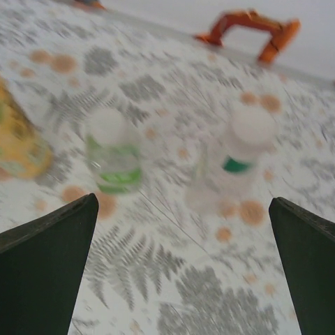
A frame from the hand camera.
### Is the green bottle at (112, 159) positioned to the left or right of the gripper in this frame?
Left.

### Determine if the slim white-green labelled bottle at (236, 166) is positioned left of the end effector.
no

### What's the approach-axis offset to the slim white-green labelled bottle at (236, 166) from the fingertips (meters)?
About 0.079 meters.

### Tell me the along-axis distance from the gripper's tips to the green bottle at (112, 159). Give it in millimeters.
105 millimeters more.

